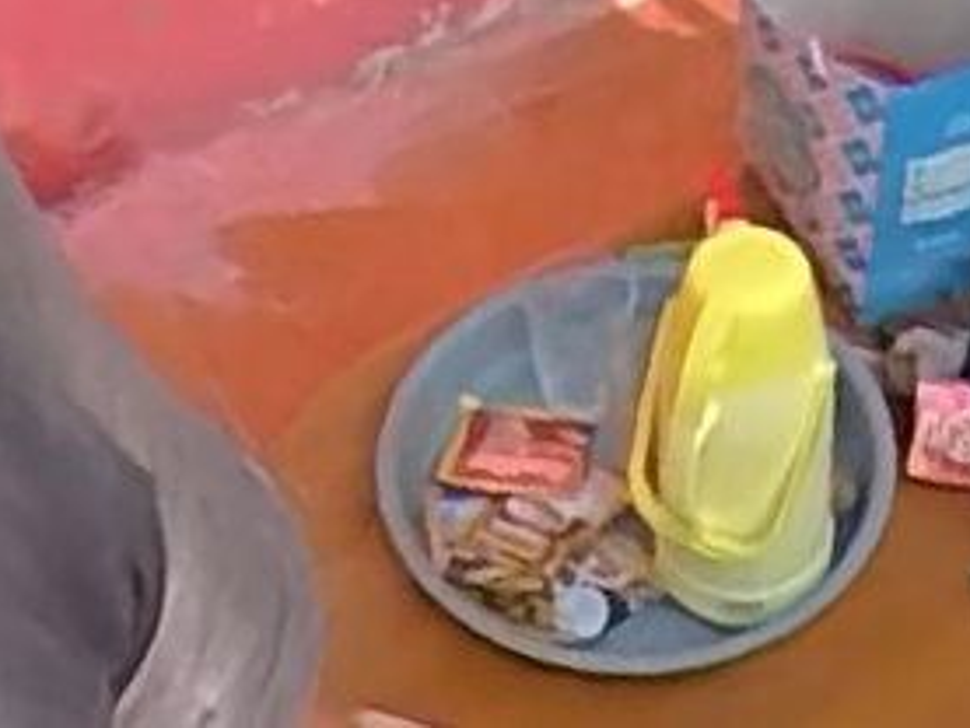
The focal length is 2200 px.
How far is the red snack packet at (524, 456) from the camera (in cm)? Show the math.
Opposite edges: (442, 452), (590, 469)
Physical size ≈ 8.8 cm
Size in pixels = √((590 − 442)² + (469 − 452)²) = 149 px
Depth = focal length × physical size ÷ size in pixels = 2200 × 8.8 ÷ 149 = 129.9 cm
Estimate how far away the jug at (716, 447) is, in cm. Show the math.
Opposite edges: (732, 220), (732, 626)
Physical size ≈ 21.6 cm
Size in pixels = 626 − 220 = 406 px
Depth = focal length × physical size ÷ size in pixels = 2200 × 21.6 ÷ 406 = 117.0 cm
